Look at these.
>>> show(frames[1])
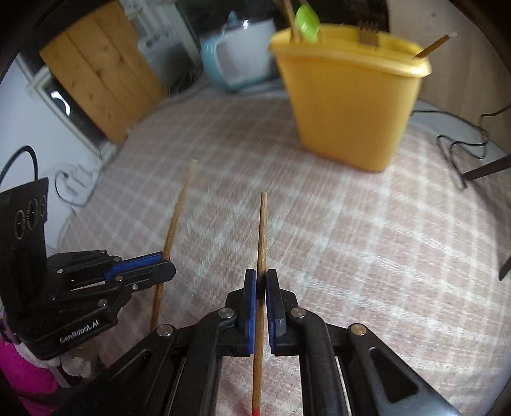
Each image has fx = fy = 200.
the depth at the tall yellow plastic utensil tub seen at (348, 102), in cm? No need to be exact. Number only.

13

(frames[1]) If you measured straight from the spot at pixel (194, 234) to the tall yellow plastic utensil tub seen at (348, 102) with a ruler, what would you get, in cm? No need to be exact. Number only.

21

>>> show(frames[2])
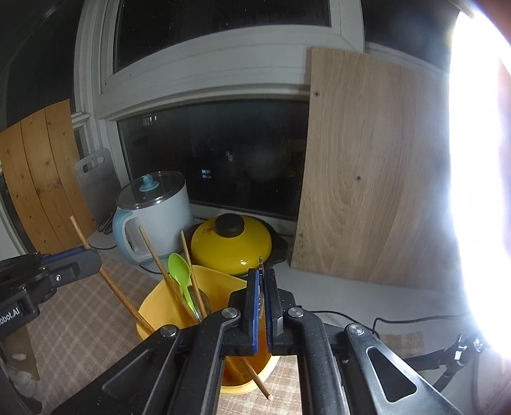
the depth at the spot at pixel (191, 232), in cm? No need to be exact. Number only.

37

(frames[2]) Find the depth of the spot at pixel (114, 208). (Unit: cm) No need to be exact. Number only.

56

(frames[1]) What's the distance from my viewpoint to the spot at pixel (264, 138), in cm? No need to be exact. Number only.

26

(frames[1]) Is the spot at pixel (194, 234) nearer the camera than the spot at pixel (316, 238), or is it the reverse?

spot at pixel (316, 238)

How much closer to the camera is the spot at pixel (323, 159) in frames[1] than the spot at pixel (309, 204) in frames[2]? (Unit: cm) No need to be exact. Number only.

10

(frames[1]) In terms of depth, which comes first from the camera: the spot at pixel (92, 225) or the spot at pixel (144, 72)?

spot at pixel (92, 225)

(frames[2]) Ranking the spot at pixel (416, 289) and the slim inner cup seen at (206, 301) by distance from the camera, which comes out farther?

spot at pixel (416, 289)

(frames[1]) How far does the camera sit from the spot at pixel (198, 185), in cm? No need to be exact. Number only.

25

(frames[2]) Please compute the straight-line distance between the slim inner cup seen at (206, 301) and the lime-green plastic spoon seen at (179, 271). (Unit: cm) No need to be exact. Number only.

5

